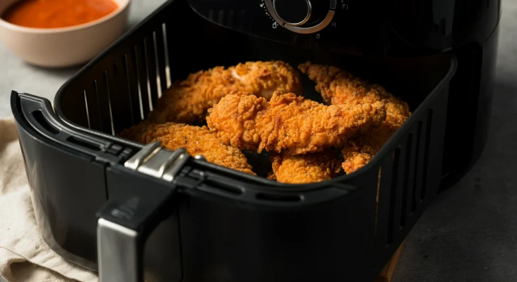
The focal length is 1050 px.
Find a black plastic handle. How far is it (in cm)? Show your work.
Pixel: (127, 234)
Endpoints: (104, 281), (147, 191)
Size in pixels = sqrt((147 - 104)^2 + (281 - 191)^2) = 100 px
Actual size ≈ 5.8 cm
Distance from the camera = focal length * actual size / size in pixels = 1050 * 5.8 / 100 = 60.9 cm
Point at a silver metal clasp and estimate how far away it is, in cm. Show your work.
Pixel: (158, 161)
Endpoints: (125, 161), (186, 161)
Size in pixels = 186 - 125 = 61 px
Actual size ≈ 3.7 cm
Distance from the camera = focal length * actual size / size in pixels = 1050 * 3.7 / 61 = 63.7 cm
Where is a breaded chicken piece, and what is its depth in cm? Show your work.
Pixel: (288, 122)
Endpoints: (206, 120), (380, 123)
Size in pixels = sqrt((380 - 206)^2 + (123 - 120)^2) = 174 px
Actual size ≈ 12.5 cm
Distance from the camera = focal length * actual size / size in pixels = 1050 * 12.5 / 174 = 75.4 cm
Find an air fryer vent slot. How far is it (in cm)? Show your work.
Pixel: (278, 197)
Endpoints: (255, 196), (301, 199)
Size in pixels = sqrt((301 - 255)^2 + (199 - 196)^2) = 46 px
Actual size ≈ 2.8 cm
Distance from the camera = focal length * actual size / size in pixels = 1050 * 2.8 / 46 = 63.9 cm
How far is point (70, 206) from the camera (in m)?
0.69
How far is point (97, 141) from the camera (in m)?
0.66
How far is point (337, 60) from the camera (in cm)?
86.7
